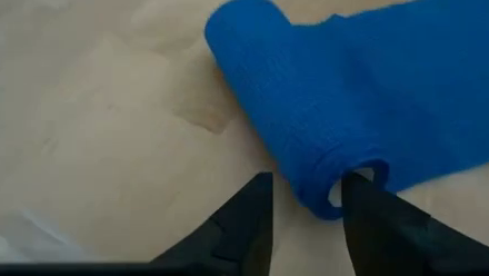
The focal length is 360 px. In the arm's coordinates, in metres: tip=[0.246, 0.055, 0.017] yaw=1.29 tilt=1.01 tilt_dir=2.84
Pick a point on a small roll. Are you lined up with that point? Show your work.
Small roll: pixel (278, 80)
Spot straight below the gripper: (306, 195)
Error right in the image ~ -0.009 m
Error up in the image ~ 0.041 m
Image right, in the arm's axes = (cos(yaw), sin(yaw)) = (cos(1.29), sin(1.29)) = (0.277, 0.961)
Image up, in the arm's axes = (-sin(yaw), cos(yaw)) = (-0.961, 0.277)
Move = error right * image right + error up * image up = -0.009 * (0.277, 0.961) + 0.041 * (-0.961, 0.277) = (-0.042, 0.003) m
New position = tip + move = (0.246, 0.055) + (-0.042, 0.003) = (0.204, 0.058) m
Length of the move = sqrt((-0.042)**2 + 0.003**2) = 0.042 m
Lined up (within 0.02 m)? 0.042 >= 0.02, so no
